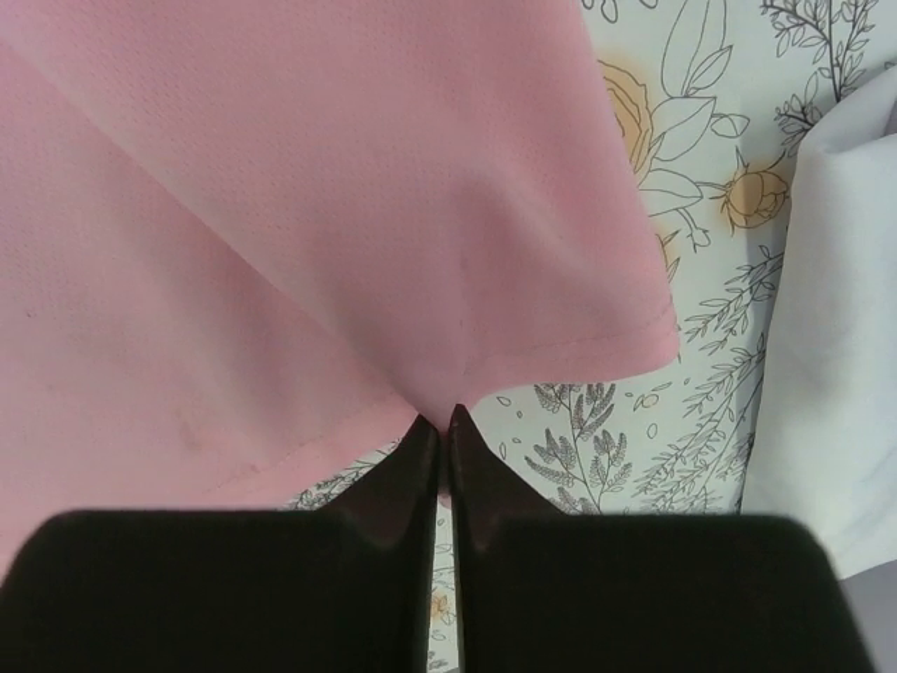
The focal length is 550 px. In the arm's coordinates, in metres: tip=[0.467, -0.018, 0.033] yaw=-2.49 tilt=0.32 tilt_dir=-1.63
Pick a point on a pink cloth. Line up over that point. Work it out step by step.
Pink cloth: pixel (300, 225)
Where the gripper would land: (438, 394)
Error right in the picture ≈ -0.030 m
Error up in the picture ≈ 0.052 m
Picture right, in the arm's axes = (cos(yaw), sin(yaw)) = (cos(-2.49), sin(-2.49)) = (-0.795, -0.606)
Picture up, in the arm's axes = (-sin(yaw), cos(yaw)) = (0.606, -0.795)
Move = error right * picture right + error up * picture up = -0.030 * (-0.795, -0.606) + 0.052 * (0.606, -0.795) = (0.055, -0.023) m
New position = tip + move = (0.467, -0.018) + (0.055, -0.023) = (0.522, -0.041) m
Length of the move = sqrt(0.055^2 + (-0.023)^2) = 0.060 m
Lined up to begin with (within 0.02 m)? 0.060 >= 0.02, so no
